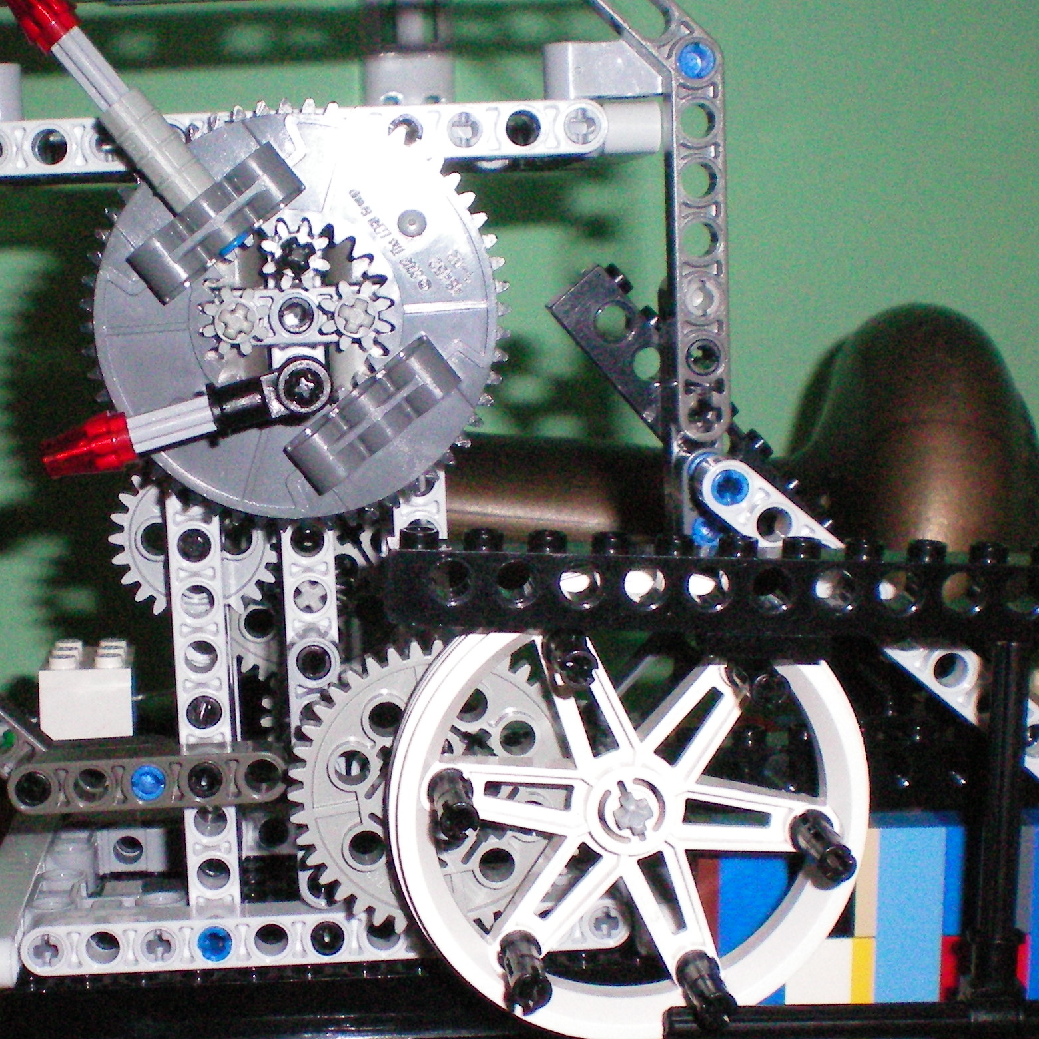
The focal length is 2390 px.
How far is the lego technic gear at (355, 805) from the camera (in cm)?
32.8
